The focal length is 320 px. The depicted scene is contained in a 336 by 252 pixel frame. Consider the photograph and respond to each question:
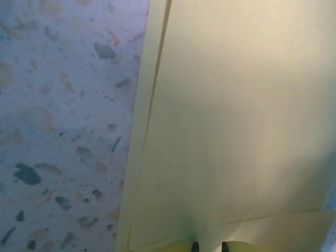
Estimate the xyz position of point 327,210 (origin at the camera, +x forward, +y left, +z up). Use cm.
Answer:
(13.7, -7.2, -3.8)

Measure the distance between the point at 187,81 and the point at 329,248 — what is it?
13.0 centimetres

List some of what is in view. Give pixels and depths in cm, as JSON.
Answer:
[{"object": "paper", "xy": [271, 88], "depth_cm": 9.2}]

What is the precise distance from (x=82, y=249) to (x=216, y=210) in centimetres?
3.9

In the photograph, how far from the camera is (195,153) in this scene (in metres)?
0.082

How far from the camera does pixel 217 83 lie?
8.0 cm

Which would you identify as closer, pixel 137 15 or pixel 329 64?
pixel 137 15

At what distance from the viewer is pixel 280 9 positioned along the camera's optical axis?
0.283 feet

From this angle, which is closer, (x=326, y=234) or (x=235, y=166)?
(x=235, y=166)

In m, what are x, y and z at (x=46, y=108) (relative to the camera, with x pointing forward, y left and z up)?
(0.060, 0.021, 0.003)

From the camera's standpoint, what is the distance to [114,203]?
2.87 inches

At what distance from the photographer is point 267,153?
9.9 centimetres

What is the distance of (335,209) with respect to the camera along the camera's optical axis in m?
0.143

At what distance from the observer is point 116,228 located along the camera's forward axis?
75 millimetres

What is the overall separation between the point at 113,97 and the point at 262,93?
0.045 meters

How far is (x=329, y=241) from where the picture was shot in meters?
0.150

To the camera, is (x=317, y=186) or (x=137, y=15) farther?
(x=317, y=186)
